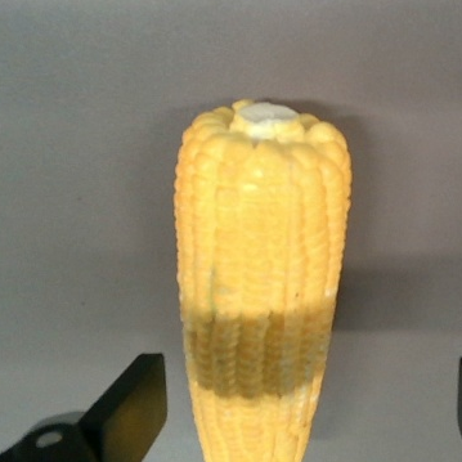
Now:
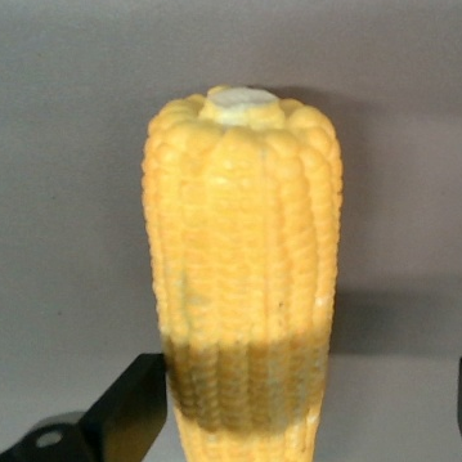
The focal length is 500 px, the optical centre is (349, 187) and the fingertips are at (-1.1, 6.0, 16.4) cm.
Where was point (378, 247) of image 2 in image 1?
[380, 230]
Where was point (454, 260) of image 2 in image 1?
[450, 243]
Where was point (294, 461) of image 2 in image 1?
[296, 435]
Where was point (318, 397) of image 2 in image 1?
[320, 377]
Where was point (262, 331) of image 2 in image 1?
[279, 317]
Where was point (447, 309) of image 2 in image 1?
[442, 289]
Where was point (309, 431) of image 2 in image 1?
[310, 409]
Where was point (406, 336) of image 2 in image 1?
[403, 313]
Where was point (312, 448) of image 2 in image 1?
[310, 424]
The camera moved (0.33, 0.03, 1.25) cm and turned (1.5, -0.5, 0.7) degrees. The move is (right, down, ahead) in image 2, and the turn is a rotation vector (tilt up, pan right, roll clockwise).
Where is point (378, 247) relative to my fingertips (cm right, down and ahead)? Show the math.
Same point in image 1: (380, 230)
Lens distortion: small
Without the rotation = (380, 230) rotated by (-1.5, 0.5, -0.7) degrees = (385, 243)
Shift in x = 385 - 378 = 7 px, too small to triangulate
Estimated depth ~ 16.4 cm
Right of the camera = (x - centre x) * depth / focal length = (378 - 349) * 16.4 / 500 = 1.0 cm
Down from the camera = (y - centre y) * depth / focal length = (247 - 187) * 16.4 / 500 = 2.0 cm
Offset = (right, down, depth) - fingertips = (1.0, 2.0, 16.4) - (-1.1, 6.0, 16.4) = (2.1, -4.0, 0.0) cm
Between the fingers? no
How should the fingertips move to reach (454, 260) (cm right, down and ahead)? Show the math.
Same point in image 1: (450, 243)
Lens distortion: small
Without the rotation = (450, 243) rotated by (-1.5, 0.5, -0.7) degrees = (456, 255)
Shift in y = 255 - 260 = -5 px, too small to triangulate
Estimated depth ~ 16.5 cm
Right of the camera = (x - centre x) * depth / focal length = (454 - 349) * 16.5 / 500 = 3.5 cm
Down from the camera = (y - centre y) * depth / focal length = (260 - 187) * 16.5 / 500 = 2.4 cm
Offset = (right, down, depth) - fingertips = (3.5, 2.4, 16.5) - (-1.1, 6.0, 16.4) = (4.6, -3.6, 0.1) cm
Between the fingers? no
